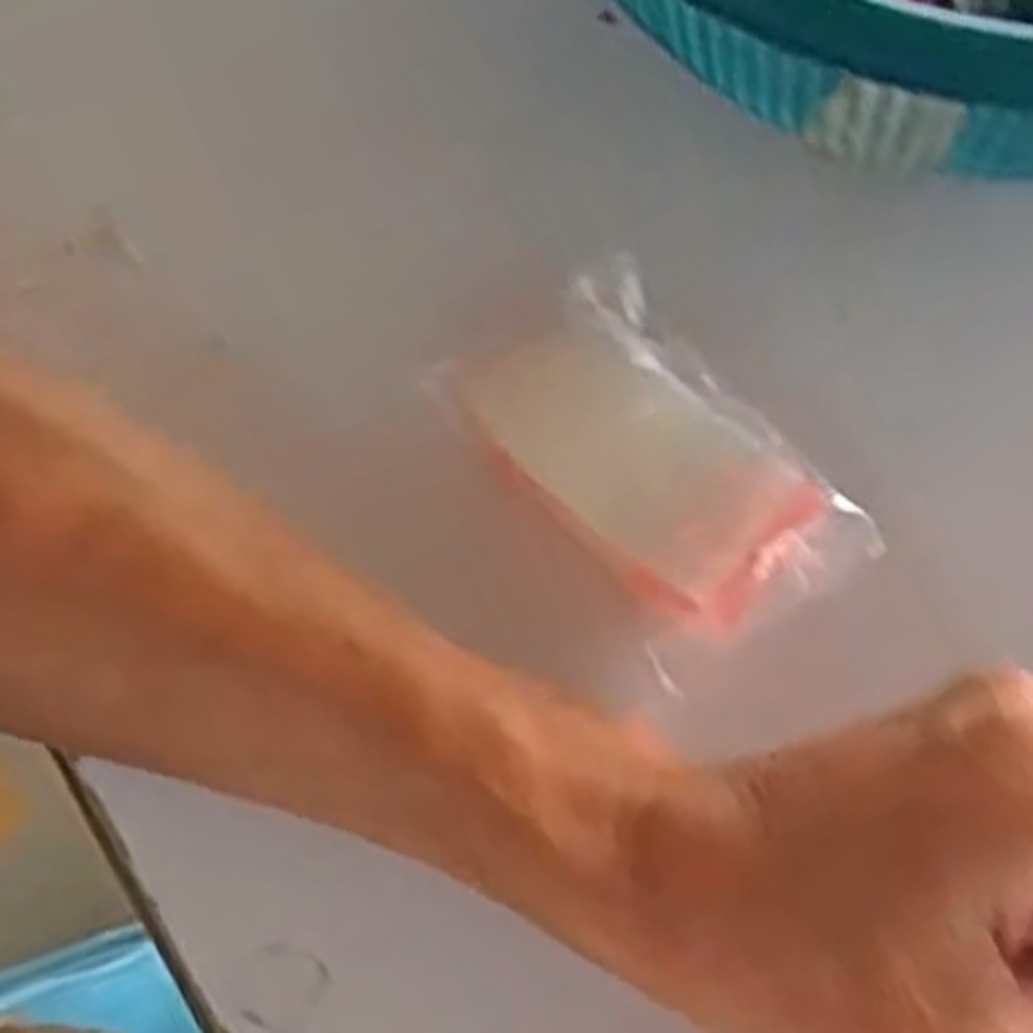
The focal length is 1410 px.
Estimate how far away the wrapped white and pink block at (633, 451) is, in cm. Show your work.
Opposite edges: (573, 277), (813, 598)
Actual span ≈ 9.6 cm
Apparent span = √((813 - 573)² + (598 - 277)²) = 401 px
Depth = focal length · actual span / apparent span = 1410 · 9.6 / 401 = 33.8 cm
